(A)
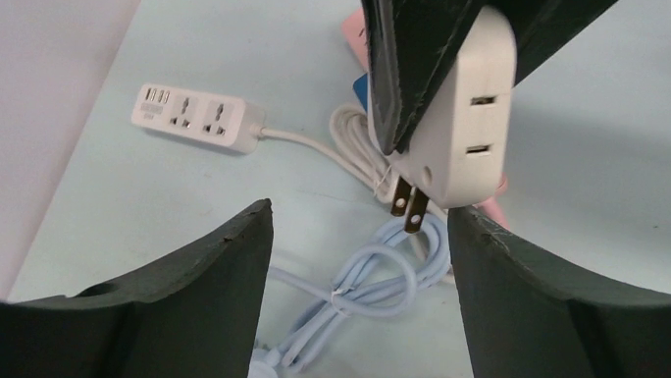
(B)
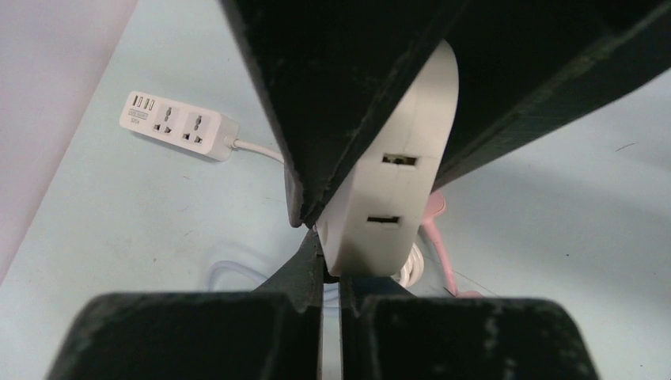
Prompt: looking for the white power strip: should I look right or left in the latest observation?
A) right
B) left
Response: B

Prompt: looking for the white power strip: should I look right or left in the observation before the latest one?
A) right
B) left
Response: B

